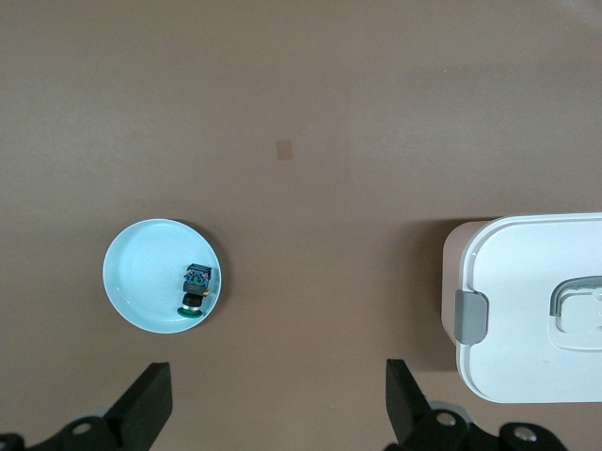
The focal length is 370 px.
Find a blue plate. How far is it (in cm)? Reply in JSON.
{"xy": [149, 256], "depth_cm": 57.2}
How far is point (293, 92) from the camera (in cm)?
53.8
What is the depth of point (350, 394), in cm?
60.8
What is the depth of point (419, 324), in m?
0.59
